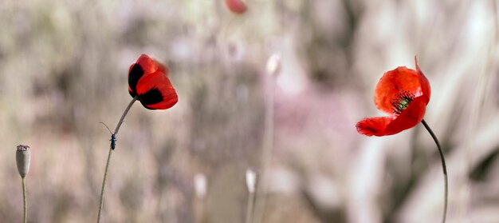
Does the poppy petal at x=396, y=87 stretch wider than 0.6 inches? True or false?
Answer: True
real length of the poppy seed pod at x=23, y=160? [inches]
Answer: 0.7 inches or so.
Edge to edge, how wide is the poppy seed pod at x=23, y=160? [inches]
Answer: That'd be about 0.3 inches.
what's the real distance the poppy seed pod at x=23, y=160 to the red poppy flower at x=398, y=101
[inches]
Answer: 8.1 inches or so.
